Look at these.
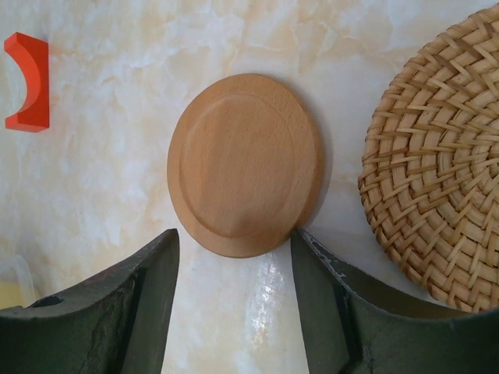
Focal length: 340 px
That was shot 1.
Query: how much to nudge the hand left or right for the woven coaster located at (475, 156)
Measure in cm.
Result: right by 8.0
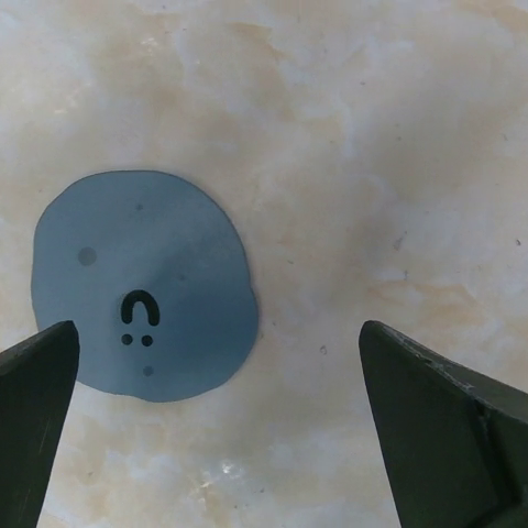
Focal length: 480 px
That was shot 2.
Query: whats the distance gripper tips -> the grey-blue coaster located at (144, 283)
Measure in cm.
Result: 4.0
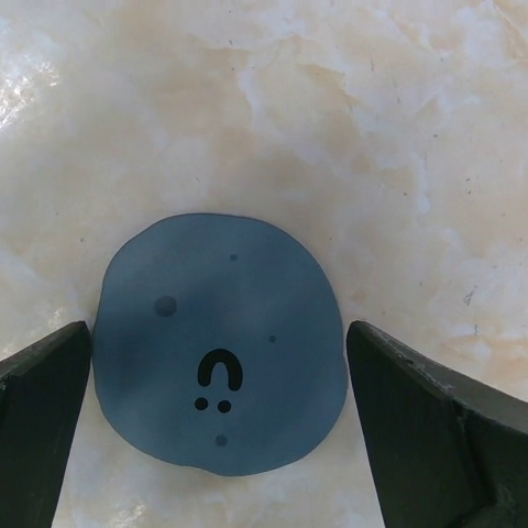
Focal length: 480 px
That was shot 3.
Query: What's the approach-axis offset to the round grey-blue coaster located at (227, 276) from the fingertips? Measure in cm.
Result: 1.2
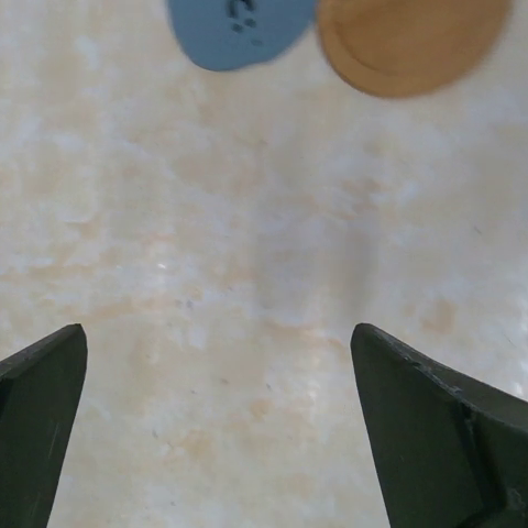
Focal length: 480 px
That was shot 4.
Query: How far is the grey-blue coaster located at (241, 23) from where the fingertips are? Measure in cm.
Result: 19.2
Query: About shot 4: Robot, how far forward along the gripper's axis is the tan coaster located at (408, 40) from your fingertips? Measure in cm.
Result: 15.5
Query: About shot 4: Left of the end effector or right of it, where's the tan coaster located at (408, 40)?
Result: right
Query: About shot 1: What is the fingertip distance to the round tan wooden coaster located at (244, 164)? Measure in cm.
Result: 3.4
